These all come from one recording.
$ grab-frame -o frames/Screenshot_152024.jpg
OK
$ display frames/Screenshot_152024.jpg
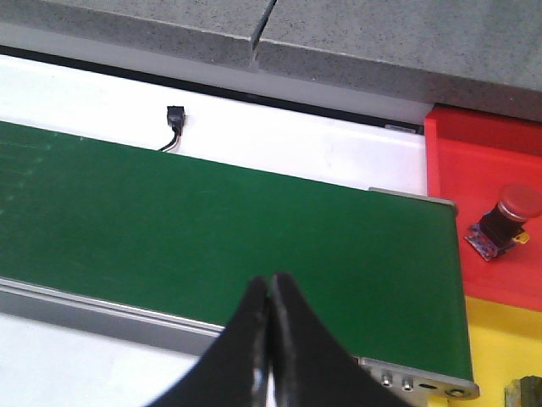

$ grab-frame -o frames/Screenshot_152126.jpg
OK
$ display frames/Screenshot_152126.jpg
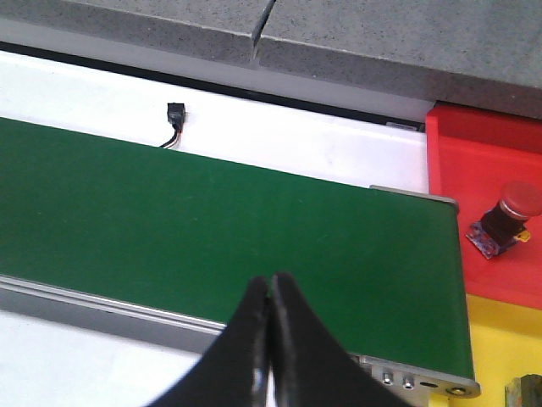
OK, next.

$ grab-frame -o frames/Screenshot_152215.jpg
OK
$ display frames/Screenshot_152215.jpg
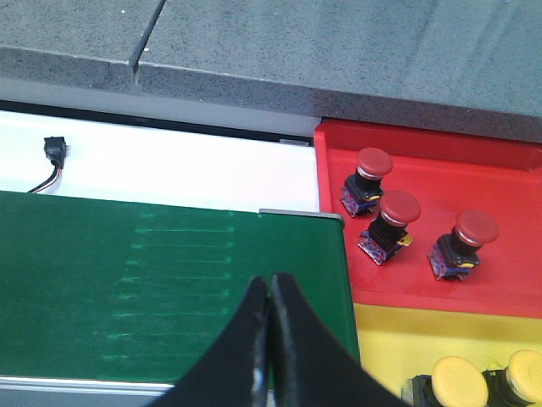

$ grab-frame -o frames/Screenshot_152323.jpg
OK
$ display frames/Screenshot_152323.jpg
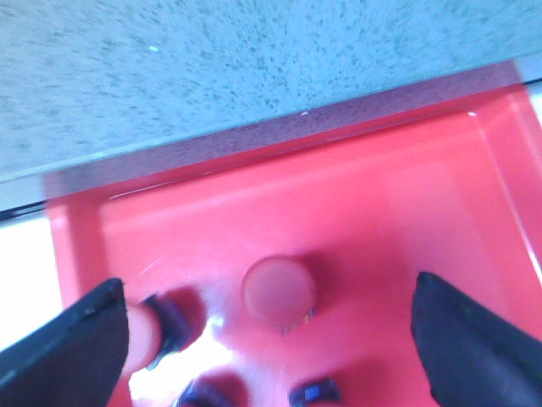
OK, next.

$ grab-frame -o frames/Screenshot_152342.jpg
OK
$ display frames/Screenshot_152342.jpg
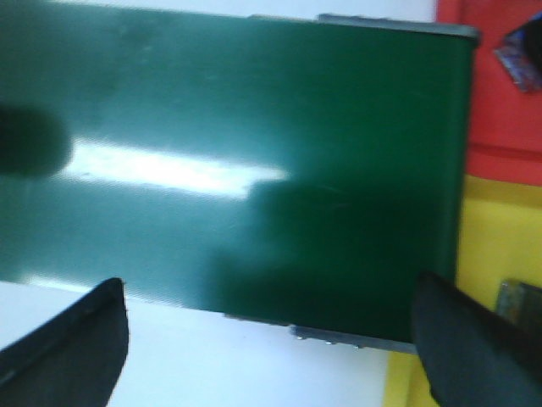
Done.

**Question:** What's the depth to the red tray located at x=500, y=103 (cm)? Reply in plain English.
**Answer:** It's about 26.5 cm away.

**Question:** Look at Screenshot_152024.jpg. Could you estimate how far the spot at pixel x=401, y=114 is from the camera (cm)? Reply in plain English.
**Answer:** I'd say 52.2 cm.

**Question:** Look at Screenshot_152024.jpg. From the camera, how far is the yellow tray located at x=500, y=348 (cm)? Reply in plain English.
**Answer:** About 35.7 cm from the camera.

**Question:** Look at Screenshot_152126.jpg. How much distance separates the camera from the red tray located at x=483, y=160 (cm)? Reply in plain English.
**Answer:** 49.9 cm, roughly.

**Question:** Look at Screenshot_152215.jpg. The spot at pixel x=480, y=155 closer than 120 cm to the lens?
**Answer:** yes

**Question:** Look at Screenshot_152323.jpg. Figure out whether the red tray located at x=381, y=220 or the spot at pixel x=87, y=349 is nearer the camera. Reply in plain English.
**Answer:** Looks like the spot at pixel x=87, y=349.

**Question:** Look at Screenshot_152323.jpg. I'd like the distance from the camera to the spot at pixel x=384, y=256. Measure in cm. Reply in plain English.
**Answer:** 28.9 cm.

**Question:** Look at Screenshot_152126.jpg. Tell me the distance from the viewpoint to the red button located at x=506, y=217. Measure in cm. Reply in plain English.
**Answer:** Its depth is about 37.5 cm.

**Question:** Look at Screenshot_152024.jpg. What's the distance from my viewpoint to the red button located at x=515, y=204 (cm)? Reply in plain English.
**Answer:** Estimated at 36.5 cm.

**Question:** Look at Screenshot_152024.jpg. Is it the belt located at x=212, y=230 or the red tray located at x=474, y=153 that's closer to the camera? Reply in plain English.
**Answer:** The belt is nearer.

